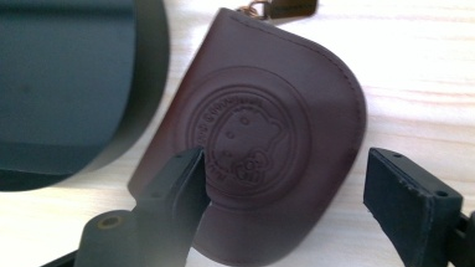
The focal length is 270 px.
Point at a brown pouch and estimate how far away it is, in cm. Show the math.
Location: (267, 107)
Endpoints: (200, 251), (309, 41)
Size in pixels = sqrt((309 - 200)^2 + (251 - 41)^2) = 237 px
Real size ≈ 10.6 cm
Depth = focal length * real size / size in pixels = 270 * 10.6 / 237 = 12.1 cm
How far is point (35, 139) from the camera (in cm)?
15.6
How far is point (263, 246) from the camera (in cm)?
12.4
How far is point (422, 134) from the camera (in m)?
0.135
